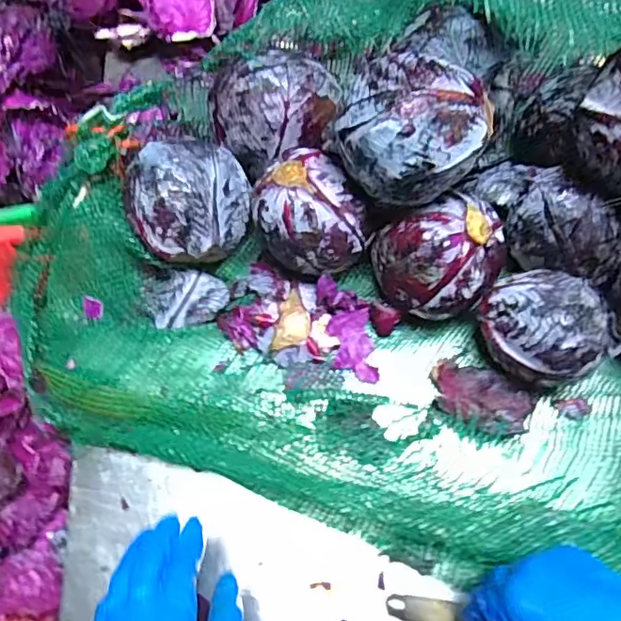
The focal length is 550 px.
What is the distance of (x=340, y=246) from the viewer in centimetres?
48.7

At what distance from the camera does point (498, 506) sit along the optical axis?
0.429 m

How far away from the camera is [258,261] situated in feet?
1.836

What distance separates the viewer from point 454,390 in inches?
19.71

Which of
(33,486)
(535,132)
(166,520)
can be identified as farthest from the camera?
(33,486)

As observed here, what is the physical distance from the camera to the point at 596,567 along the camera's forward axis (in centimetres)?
35.1

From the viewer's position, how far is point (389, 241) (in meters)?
0.481

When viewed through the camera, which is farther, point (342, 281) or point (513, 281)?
point (342, 281)

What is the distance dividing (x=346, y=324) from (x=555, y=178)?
226 mm

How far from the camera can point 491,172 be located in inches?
22.01

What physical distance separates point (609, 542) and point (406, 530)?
0.503 feet

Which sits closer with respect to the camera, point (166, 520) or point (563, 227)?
point (166, 520)

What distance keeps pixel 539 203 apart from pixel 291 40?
0.895 ft

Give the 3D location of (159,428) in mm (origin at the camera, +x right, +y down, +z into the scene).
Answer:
(-132, 103, 481)

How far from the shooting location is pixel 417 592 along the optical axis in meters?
0.458

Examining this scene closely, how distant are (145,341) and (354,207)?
23.7 cm

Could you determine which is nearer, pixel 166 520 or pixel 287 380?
pixel 166 520

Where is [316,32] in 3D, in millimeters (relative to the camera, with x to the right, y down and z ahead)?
(6, -261, 517)

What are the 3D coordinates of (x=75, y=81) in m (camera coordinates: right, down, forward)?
(-0.363, -0.354, 0.851)

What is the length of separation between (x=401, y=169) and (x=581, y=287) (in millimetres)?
178

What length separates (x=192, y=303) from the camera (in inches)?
21.05

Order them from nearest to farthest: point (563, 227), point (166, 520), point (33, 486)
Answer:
point (166, 520)
point (563, 227)
point (33, 486)

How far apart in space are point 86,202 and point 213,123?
0.468 ft
